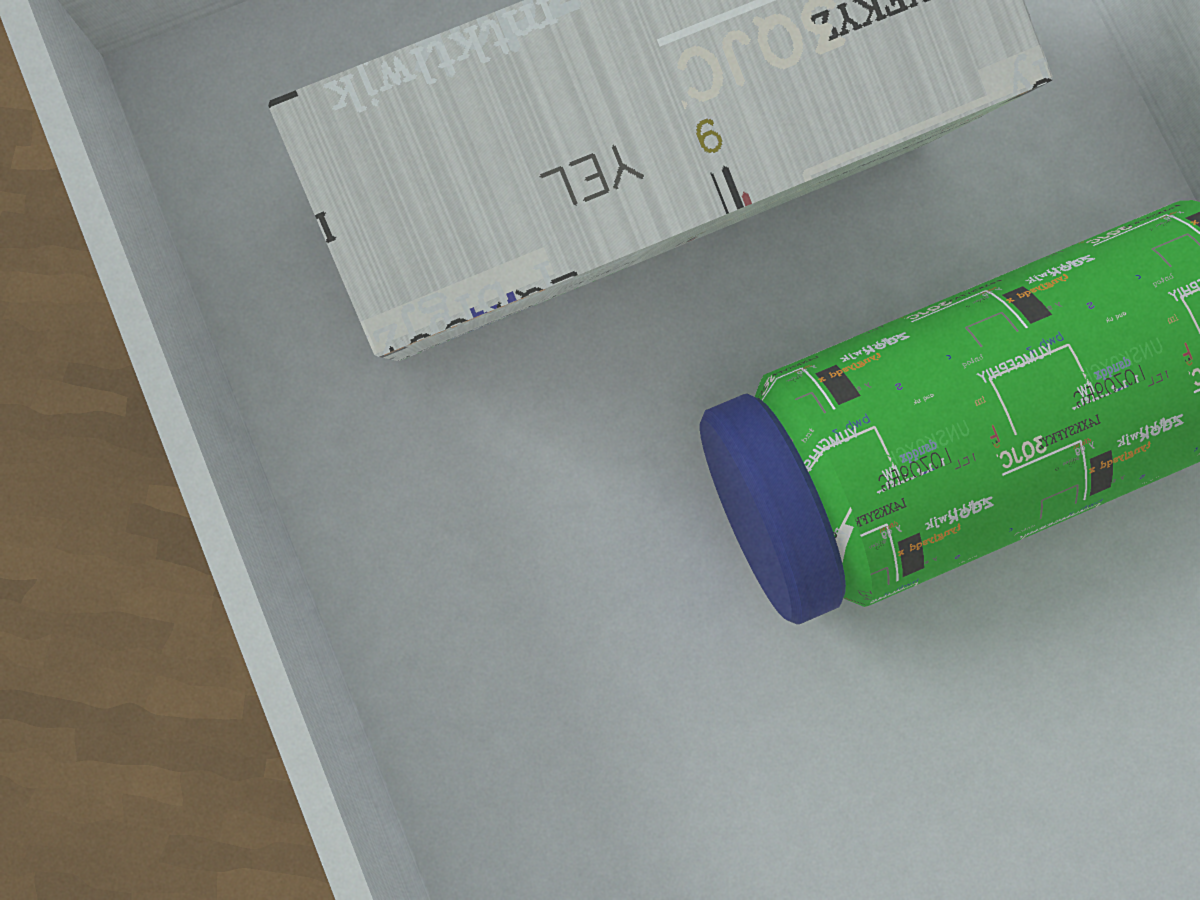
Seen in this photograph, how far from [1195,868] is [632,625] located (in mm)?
168

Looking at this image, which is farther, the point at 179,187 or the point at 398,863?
the point at 179,187

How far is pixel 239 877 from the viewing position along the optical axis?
0.375 m

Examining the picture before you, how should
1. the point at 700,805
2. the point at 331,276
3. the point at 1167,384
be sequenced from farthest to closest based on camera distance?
1. the point at 331,276
2. the point at 700,805
3. the point at 1167,384

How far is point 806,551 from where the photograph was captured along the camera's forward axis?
32.8 centimetres

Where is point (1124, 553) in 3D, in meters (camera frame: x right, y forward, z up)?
(0.150, 0.388, -0.030)

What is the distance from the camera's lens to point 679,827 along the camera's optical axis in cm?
37.5

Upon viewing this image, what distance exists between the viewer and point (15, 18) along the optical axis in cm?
33.7

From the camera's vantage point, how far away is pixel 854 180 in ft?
1.332

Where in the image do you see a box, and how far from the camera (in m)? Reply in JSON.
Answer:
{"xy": [618, 137], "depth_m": 0.310}

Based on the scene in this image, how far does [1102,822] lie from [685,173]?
0.214 m

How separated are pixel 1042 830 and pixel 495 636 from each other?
0.528 ft

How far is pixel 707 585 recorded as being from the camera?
0.386 metres

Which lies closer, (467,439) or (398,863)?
(398,863)

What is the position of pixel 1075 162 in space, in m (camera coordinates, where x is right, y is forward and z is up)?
(0.143, 0.407, 0.086)

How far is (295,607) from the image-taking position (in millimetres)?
353

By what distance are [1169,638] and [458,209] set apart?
0.767 feet

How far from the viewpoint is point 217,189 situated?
1.328 feet
